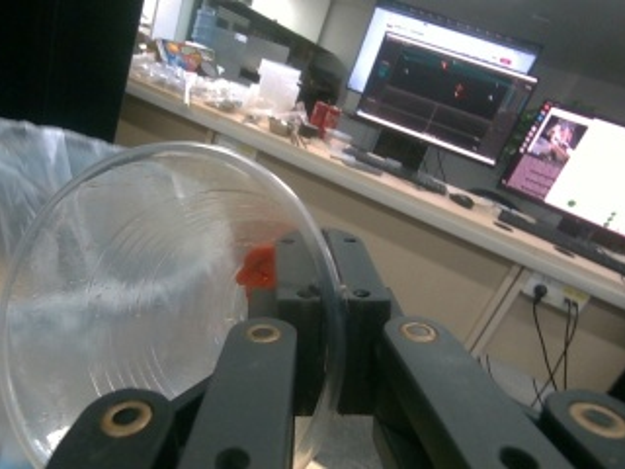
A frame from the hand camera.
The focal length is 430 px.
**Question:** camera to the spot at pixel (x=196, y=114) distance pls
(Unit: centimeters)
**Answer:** 151.8

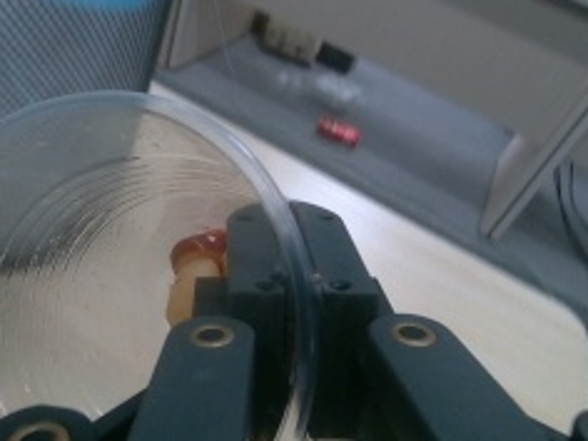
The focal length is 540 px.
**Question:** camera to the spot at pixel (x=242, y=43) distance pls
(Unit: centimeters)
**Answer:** 214.1

